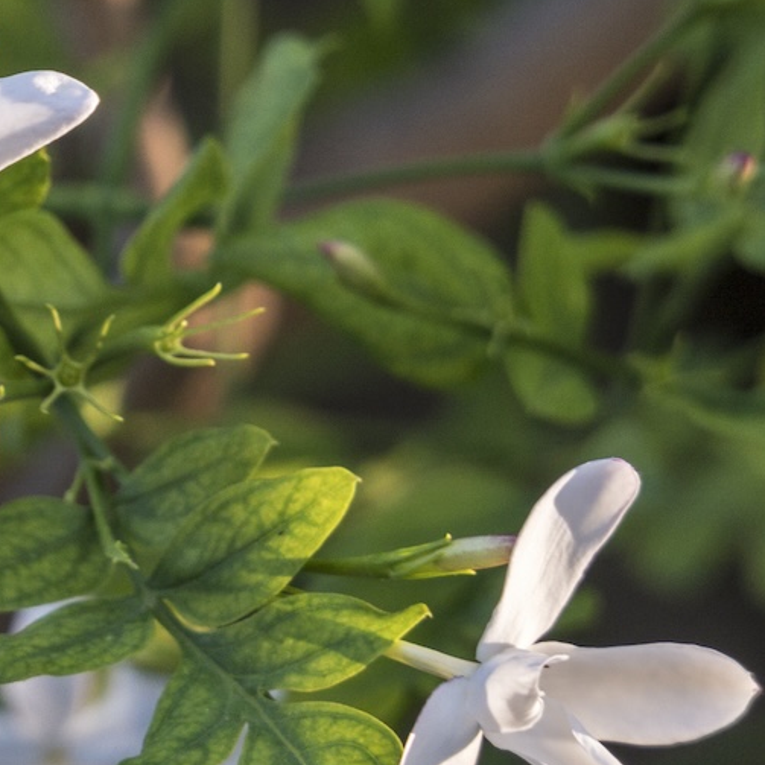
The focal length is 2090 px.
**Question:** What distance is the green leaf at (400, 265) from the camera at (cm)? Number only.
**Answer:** 20.1

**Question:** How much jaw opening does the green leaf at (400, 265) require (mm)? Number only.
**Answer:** 14

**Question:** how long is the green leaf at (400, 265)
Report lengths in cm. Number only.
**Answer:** 2.7

